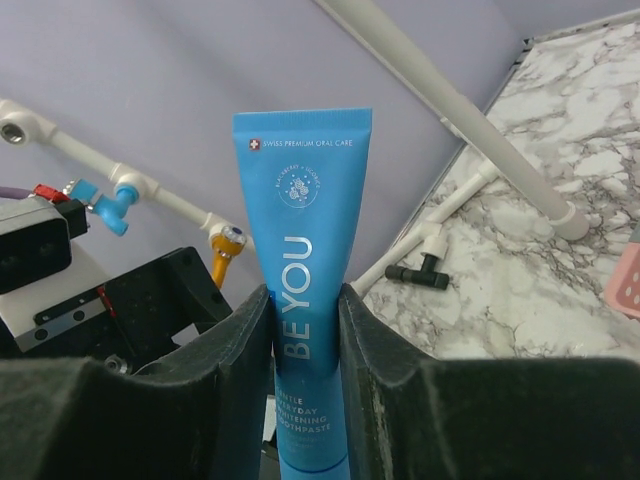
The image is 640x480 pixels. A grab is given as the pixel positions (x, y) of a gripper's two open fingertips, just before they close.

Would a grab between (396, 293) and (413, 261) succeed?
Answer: Yes

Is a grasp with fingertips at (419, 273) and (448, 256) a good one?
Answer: No

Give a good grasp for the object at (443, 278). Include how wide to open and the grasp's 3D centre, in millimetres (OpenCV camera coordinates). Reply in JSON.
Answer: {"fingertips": [[417, 262], [457, 228]], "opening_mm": 85, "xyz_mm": [186, 5, 640]}

